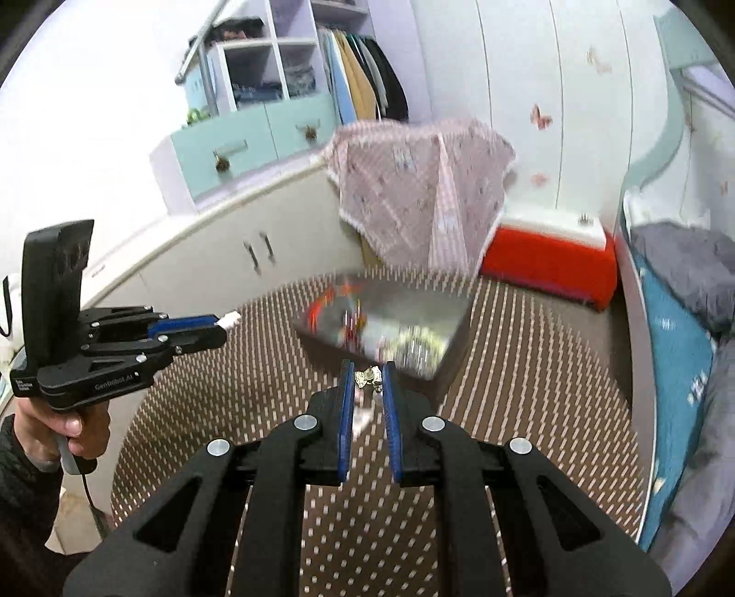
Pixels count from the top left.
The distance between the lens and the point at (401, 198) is 98.0 centimeters.
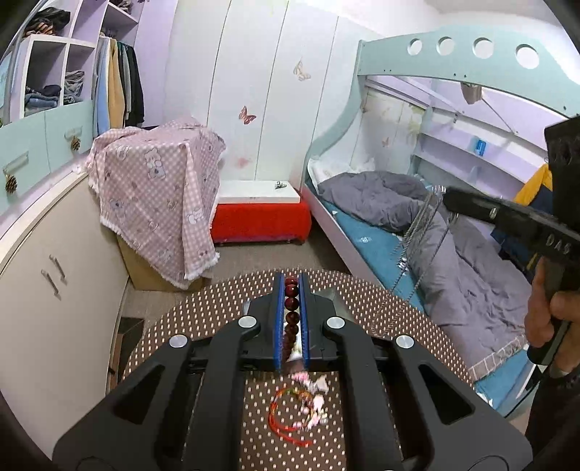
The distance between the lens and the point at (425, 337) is 32.4 centimeters.
